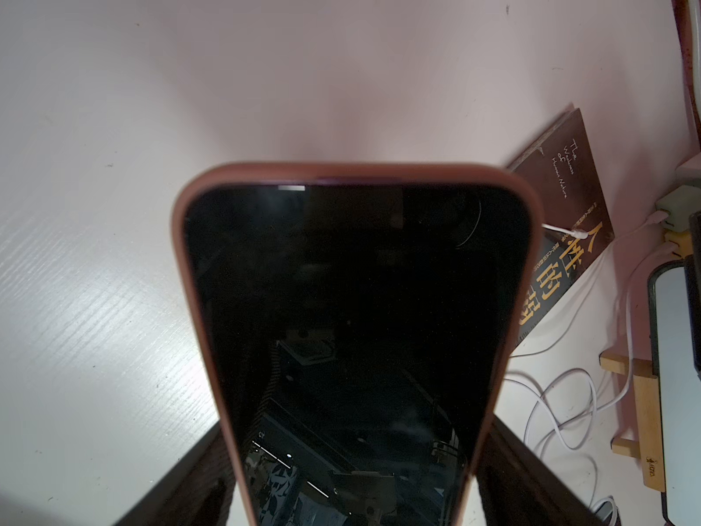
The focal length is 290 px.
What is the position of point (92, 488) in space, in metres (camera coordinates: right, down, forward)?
(-0.169, 0.138, 0.197)

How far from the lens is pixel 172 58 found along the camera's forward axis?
0.557ft

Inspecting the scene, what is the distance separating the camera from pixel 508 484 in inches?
2.90

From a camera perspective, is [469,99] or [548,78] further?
[548,78]

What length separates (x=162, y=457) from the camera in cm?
20.8

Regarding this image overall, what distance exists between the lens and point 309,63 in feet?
0.639

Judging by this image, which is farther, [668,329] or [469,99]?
[668,329]

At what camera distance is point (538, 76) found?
0.260 m

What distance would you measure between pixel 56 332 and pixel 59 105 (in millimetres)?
118

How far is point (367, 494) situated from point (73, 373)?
19.2cm

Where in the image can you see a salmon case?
(348, 319)

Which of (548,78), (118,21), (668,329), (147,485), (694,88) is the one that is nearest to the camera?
(118,21)

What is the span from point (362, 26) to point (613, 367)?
1.503ft

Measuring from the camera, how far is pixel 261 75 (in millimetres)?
187

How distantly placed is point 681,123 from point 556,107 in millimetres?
219

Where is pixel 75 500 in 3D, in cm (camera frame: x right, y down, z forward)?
(-17.8, 14.4, 19.5)

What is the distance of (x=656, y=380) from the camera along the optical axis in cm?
31.9

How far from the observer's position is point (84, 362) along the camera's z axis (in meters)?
0.182
